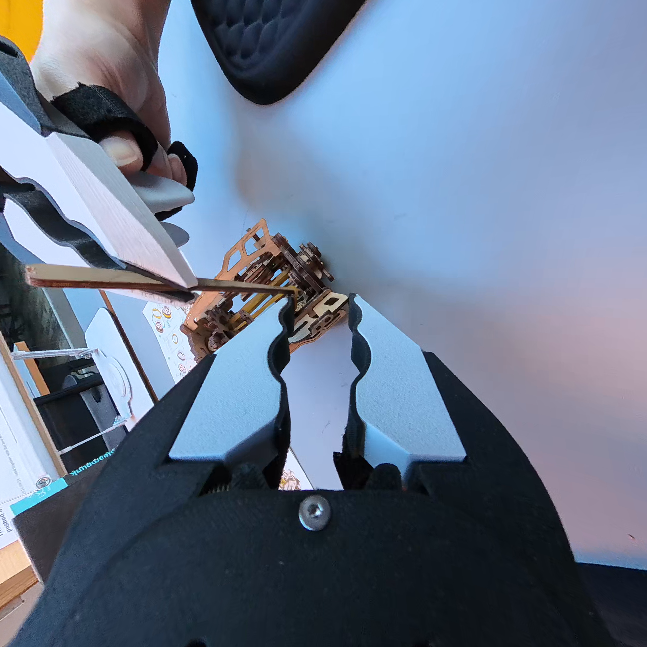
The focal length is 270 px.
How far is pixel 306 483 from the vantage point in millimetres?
275

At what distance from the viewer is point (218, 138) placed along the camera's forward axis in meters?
0.222

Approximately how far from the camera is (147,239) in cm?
9.8

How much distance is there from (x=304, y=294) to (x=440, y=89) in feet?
0.409

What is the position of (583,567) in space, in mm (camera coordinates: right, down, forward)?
(148, 139, 154)

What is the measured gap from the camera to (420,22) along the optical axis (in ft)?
0.438

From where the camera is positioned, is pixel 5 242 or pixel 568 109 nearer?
pixel 568 109

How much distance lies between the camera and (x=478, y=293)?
150mm

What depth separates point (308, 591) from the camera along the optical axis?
4.1 centimetres

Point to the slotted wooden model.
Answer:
(266, 280)

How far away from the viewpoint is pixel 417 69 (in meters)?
0.139

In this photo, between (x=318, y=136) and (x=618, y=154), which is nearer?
(x=618, y=154)

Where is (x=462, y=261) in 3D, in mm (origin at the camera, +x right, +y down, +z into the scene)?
(77, -34, 151)

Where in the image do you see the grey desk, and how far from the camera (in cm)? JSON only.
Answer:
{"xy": [490, 245], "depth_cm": 14.2}

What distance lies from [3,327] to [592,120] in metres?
6.008

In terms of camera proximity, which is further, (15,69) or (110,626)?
(15,69)

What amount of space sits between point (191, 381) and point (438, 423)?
0.236 ft

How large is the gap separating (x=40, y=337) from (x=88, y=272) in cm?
539.5

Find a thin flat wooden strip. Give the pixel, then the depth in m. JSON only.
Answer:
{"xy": [105, 278], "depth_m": 0.084}

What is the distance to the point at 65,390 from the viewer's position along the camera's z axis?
3.609 ft
